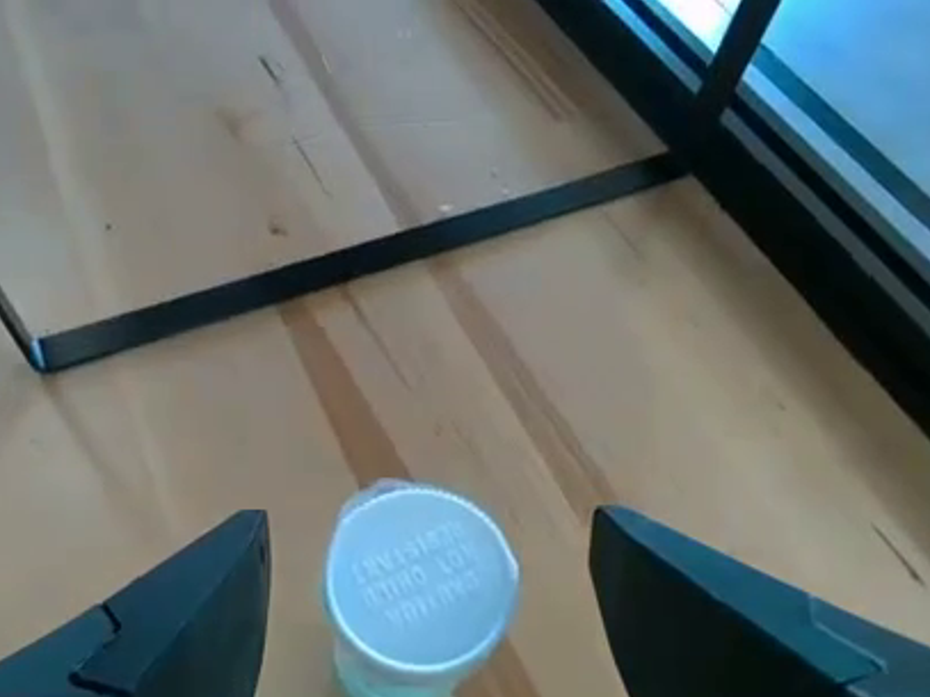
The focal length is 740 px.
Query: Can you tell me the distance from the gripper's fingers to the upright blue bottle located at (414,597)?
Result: Around 15 millimeters to the upright blue bottle located at (414,597).
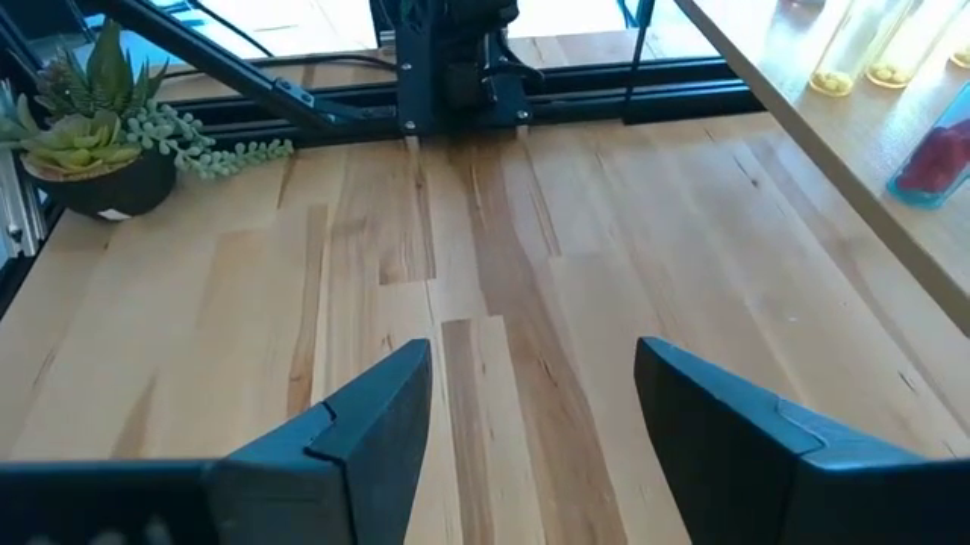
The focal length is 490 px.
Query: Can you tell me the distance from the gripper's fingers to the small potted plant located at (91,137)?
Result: Around 416 millimeters to the small potted plant located at (91,137).
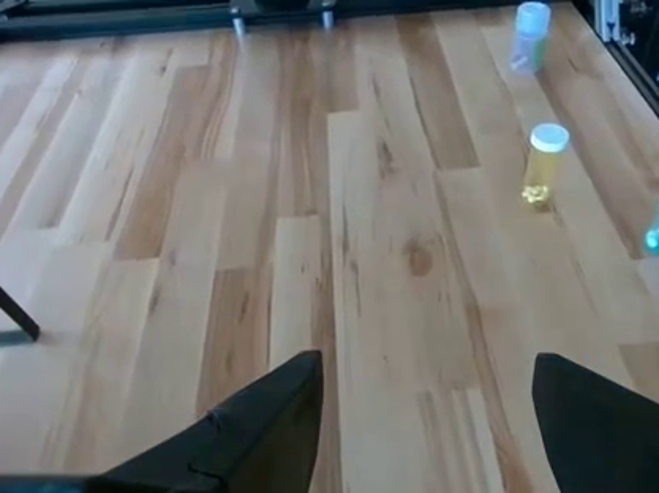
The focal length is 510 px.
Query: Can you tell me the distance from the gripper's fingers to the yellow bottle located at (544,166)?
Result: Around 321 millimeters to the yellow bottle located at (544,166).
